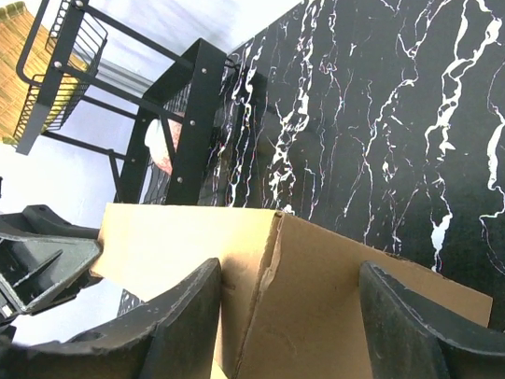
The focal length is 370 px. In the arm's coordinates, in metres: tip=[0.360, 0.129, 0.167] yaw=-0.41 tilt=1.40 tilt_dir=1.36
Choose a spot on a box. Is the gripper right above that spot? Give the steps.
Box: pixel (290, 373)
Where the gripper would land: (291, 267)
Offset right in the image: about -0.002 m
Offset up in the image: about -0.041 m
Image right, in the arm's axes = (cos(yaw), sin(yaw)) = (cos(-0.41), sin(-0.41)) = (0.917, -0.399)
Image up, in the arm's axes = (-sin(yaw), cos(yaw)) = (0.399, 0.917)
Move = offset right * image right + offset up * image up = -0.002 * (0.917, -0.399) + (-0.041) * (0.399, 0.917) = (-0.018, -0.037) m
Goal = tip + move = (0.360, 0.129) + (-0.018, -0.037) = (0.342, 0.092) m
Distance to move = sqrt((-0.018)^2 + (-0.037)^2) = 0.041 m
Lined up (within 0.02 m)? 0.041 >= 0.02, so no
